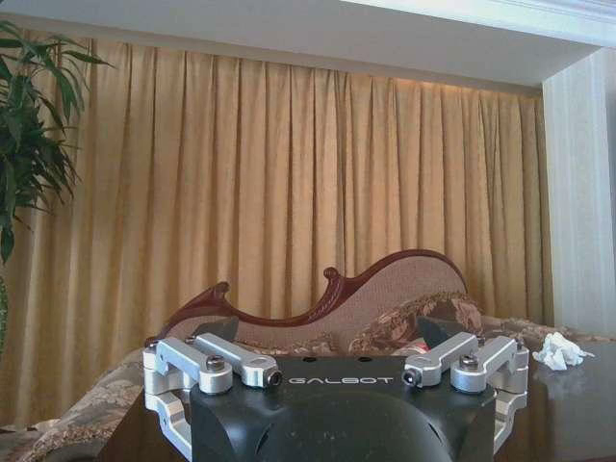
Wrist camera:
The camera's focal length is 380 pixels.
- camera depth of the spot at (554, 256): 2.41m.
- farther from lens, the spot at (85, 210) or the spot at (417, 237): The spot at (417, 237).
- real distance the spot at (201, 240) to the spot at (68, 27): 1.44m.
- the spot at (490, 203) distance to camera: 2.87m.
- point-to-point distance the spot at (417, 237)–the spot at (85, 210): 2.16m.
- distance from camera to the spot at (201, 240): 2.34m.
